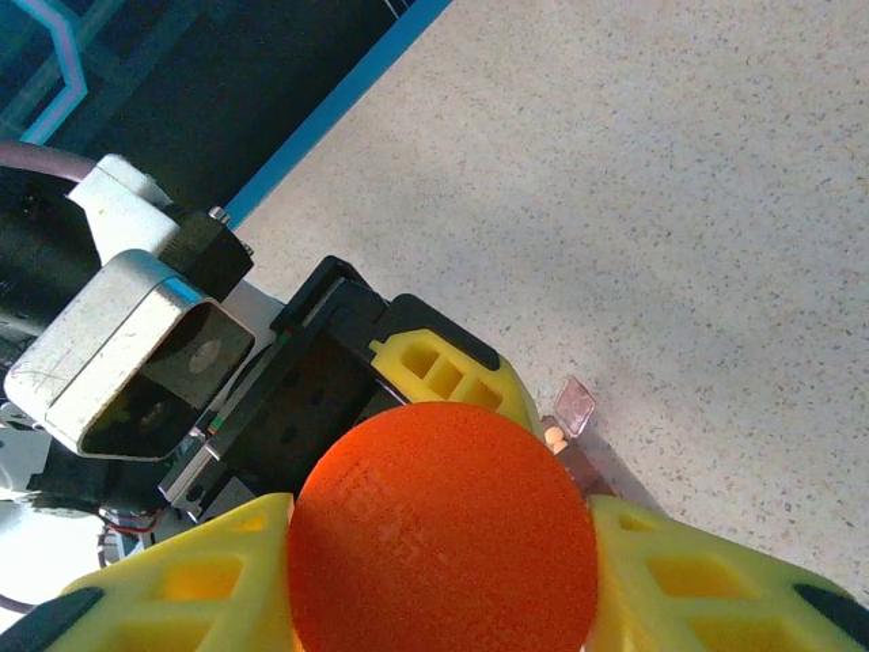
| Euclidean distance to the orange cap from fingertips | 1.2 centimetres |
